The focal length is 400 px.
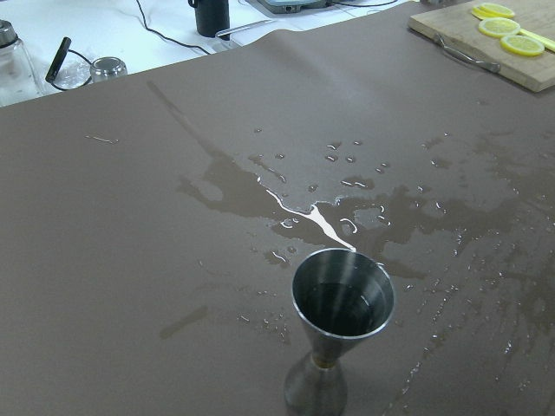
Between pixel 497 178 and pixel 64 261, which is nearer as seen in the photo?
pixel 64 261

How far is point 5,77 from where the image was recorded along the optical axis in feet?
1.643

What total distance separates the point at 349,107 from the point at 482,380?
333 mm

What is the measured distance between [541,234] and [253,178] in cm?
26.9

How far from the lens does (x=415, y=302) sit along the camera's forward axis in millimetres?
309

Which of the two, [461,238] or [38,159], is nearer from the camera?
[461,238]

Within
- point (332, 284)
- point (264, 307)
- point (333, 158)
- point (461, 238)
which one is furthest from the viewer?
point (333, 158)

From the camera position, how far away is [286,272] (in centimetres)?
32.5

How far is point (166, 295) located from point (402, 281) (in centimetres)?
18.6

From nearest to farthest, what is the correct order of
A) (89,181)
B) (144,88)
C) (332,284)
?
(332,284), (89,181), (144,88)

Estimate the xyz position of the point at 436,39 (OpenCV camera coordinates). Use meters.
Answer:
(0.244, -0.263, 0.620)

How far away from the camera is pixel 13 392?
10.07 inches

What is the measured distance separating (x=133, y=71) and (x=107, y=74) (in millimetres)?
104

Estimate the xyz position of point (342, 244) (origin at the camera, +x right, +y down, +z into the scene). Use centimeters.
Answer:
(5.5, 3.0, 34.6)

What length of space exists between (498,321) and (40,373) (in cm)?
32.4

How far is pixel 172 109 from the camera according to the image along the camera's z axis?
480 millimetres

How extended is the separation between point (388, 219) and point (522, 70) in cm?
34.4

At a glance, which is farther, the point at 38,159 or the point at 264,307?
the point at 38,159

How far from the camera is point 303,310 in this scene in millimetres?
193

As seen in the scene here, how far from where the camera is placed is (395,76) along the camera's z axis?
0.549m

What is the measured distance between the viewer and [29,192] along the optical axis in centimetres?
37.8

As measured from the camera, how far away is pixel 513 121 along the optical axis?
484 mm

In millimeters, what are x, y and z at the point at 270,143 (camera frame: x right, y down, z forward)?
(-8, -73, 440)
